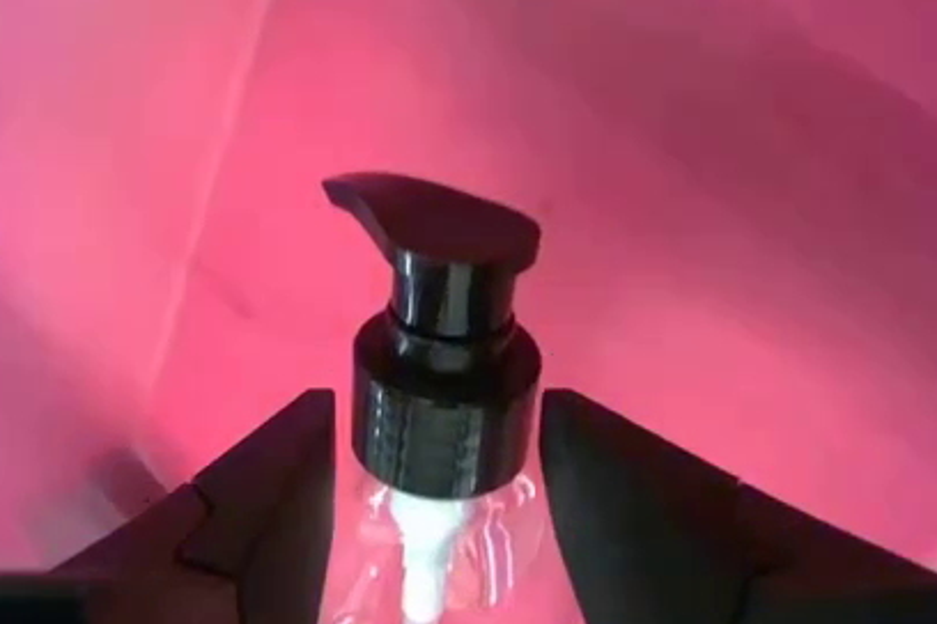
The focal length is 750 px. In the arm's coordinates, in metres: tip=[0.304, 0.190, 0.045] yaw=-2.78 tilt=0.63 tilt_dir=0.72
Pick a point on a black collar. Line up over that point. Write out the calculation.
Black collar: pixel (439, 411)
Where the gripper would land: (443, 427)
Error right in the picture ~ 0.004 m
Error up in the picture ~ 0.011 m
Picture right, in the arm's axes = (cos(yaw), sin(yaw)) = (cos(-2.78), sin(-2.78)) = (-0.935, -0.354)
Picture up, in the arm's axes = (-sin(yaw), cos(yaw)) = (0.354, -0.935)
Move = error right * picture right + error up * picture up = 0.004 * (-0.935, -0.354) + 0.011 * (0.354, -0.935) = (0.000, -0.012) m
Target = tip + move = (0.304, 0.190) + (0.000, -0.012) = (0.304, 0.178) m
Distance to move = sqrt(0.000**2 + (-0.012)**2) = 0.012 m
Lined up before moving (within 0.02 m)? 0.012 < 0.02, so yes
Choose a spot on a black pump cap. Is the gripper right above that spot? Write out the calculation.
Black pump cap: pixel (439, 340)
Where the gripper would land: (443, 427)
Error right in the picture ~ 0.000 m
Error up in the picture ~ 0.018 m
Picture right, in the arm's axes = (cos(yaw), sin(yaw)) = (cos(-2.78), sin(-2.78)) = (-0.935, -0.354)
Picture up, in the arm's axes = (-sin(yaw), cos(yaw)) = (0.354, -0.935)
Move = error right * picture right + error up * picture up = 0.000 * (-0.935, -0.354) + 0.018 * (0.354, -0.935) = (0.006, -0.017) m
Target = tip + move = (0.304, 0.190) + (0.006, -0.017) = (0.310, 0.173) m
Distance to move = sqrt(0.006**2 + (-0.017)**2) = 0.018 m
Lined up (within 0.02 m)? 0.018 < 0.02, so yes
